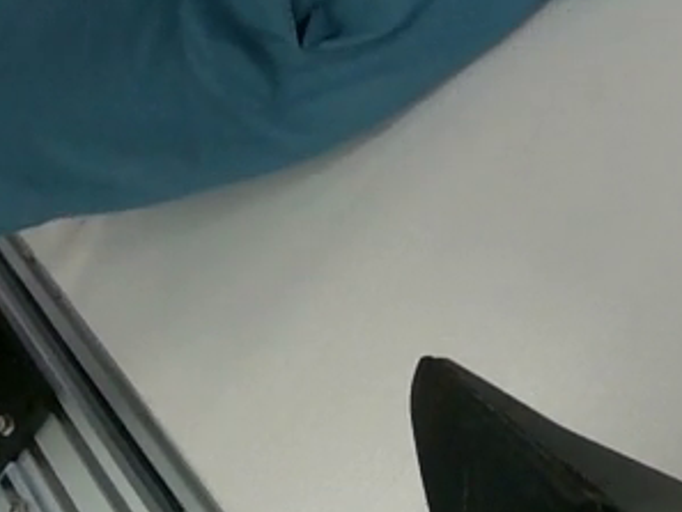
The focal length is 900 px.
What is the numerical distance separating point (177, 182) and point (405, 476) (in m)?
0.18

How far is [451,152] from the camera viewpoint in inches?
18.02

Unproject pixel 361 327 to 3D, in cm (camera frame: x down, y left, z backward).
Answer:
(3.6, -0.9, -45.6)

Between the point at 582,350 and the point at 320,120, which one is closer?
the point at 582,350

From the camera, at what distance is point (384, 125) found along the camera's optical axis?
18.97 inches

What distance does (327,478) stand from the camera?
0.44 m

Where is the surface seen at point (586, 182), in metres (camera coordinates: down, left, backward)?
(-0.033, -0.108, -0.420)

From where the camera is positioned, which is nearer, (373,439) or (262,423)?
(373,439)

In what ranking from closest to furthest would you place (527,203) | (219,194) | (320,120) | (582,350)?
(582,350) < (527,203) < (320,120) < (219,194)

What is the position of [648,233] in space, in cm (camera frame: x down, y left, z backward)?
(-1.0, -12.8, -40.1)

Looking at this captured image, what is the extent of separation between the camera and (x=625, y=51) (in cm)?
42.8

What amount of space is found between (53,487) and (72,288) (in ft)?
0.42

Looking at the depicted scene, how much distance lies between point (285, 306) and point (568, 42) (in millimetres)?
190

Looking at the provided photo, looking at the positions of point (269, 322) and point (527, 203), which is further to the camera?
point (269, 322)

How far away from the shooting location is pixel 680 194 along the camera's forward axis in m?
0.40

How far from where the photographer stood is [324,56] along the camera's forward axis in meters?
0.45

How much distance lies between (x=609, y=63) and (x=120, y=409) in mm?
323

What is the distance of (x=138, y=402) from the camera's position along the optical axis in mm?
518

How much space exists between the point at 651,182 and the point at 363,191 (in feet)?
0.46

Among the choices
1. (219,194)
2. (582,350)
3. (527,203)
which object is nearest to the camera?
(582,350)

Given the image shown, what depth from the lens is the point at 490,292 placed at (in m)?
0.43

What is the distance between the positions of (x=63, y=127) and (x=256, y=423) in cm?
18.4

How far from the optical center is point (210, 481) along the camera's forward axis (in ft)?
1.56
